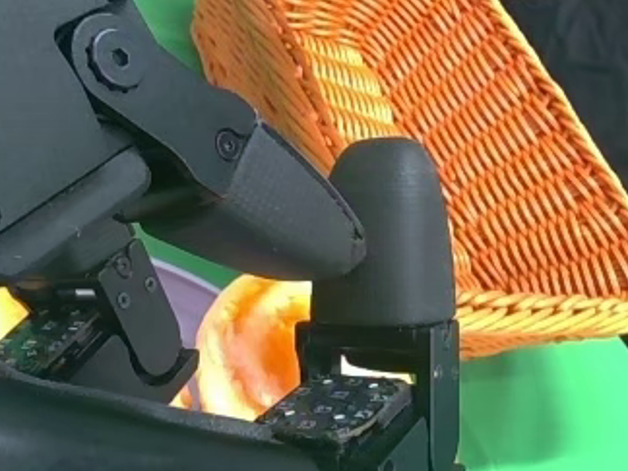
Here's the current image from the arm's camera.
How far is the surface at 177,26 located from the surface at 520,334?
Answer: around 0.261 m
How far are the surface at 421,94 and the surface at 411,239 from each other?
Answer: around 0.343 m
Between the surface at 64,80 and the surface at 421,94, what's closest to the camera?
Answer: the surface at 64,80
Is it the case that the surface at 411,239 lies farther from the camera than the surface at 522,340?
Answer: no
